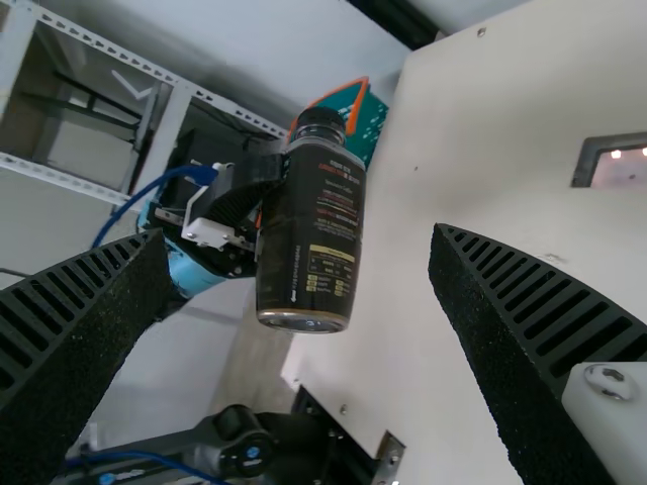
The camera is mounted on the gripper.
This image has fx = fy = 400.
Input: Which is the more faraway one, the coffee bottle located at (312, 236) or point (507, 234)? Reply in plain English.
Output: Of the coffee bottle located at (312, 236) and point (507, 234), the one sitting further away is point (507, 234).
Input: Point (420, 116) is further than point (77, 425) by how much? (Unit: cm) Reply in plain English.
Output: From the viewpoint, point (420, 116) is farther than point (77, 425) by approximately 54.0 cm.
Input: Point (343, 80) further away than point (81, 96)? True or false?
Output: false
Input: Estimate the distance from the camera to point (55, 368). (Unit: cm) Reply in plain English.
Output: The z-distance from the camera to point (55, 368) is 7.1 cm.
Input: Estimate the true distance between the coffee bottle located at (312, 236) and point (55, 368). (Unit: cm) Reply in plain English.
Output: The coffee bottle located at (312, 236) and point (55, 368) are 18.4 cm apart.
Input: Estimate the camera's range to point (50, 213). (Unit: cm) Reply in plain English.
Output: In this image, the depth of point (50, 213) is roughly 186.1 cm.
